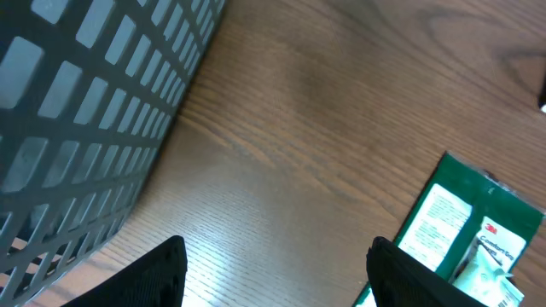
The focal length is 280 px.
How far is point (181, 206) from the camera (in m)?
0.330
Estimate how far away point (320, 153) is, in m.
0.337
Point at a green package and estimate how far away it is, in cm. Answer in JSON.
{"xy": [469, 211], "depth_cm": 32.5}
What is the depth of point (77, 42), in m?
0.120
